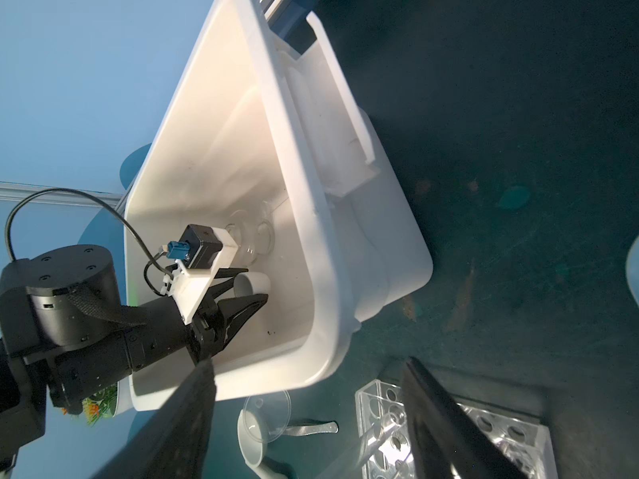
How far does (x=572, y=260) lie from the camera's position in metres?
0.189

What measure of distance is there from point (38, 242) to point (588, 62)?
3.402 feet

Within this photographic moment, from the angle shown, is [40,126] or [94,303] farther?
[40,126]

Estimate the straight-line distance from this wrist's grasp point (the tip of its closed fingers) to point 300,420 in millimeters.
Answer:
316

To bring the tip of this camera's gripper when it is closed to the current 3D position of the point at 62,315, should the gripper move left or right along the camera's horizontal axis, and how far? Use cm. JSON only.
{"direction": "left", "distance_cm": 18.0}

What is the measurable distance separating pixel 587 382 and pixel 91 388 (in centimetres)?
35.8

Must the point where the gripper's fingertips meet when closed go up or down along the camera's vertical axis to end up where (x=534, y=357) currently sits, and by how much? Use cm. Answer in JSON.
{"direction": "down", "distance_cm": 3.3}

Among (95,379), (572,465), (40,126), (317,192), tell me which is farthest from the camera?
(40,126)

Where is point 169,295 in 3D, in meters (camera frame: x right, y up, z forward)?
(-0.157, -0.053, 0.274)

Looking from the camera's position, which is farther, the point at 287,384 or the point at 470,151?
the point at 470,151

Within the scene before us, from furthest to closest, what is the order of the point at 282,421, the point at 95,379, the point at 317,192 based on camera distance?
1. the point at 282,421
2. the point at 95,379
3. the point at 317,192

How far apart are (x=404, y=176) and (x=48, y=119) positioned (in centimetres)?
63.5

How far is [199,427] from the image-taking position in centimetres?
8.5

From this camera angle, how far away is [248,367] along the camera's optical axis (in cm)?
17.3

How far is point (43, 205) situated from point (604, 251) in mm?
1047

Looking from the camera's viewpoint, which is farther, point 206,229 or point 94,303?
point 206,229

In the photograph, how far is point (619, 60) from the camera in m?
0.171

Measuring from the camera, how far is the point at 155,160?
28.2 centimetres

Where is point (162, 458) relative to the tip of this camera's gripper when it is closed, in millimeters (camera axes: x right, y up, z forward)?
(-29, -4, -34)

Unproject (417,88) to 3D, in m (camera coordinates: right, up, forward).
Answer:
(0.093, 0.137, 0.256)

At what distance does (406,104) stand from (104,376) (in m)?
0.357

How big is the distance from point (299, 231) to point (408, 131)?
18.5 cm

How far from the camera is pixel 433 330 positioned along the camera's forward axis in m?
0.249

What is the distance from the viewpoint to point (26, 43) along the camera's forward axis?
1.062ft

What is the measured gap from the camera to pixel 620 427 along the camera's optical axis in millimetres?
179

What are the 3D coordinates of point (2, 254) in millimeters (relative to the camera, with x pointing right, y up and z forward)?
(-775, -35, 609)

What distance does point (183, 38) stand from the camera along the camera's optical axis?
0.354 m
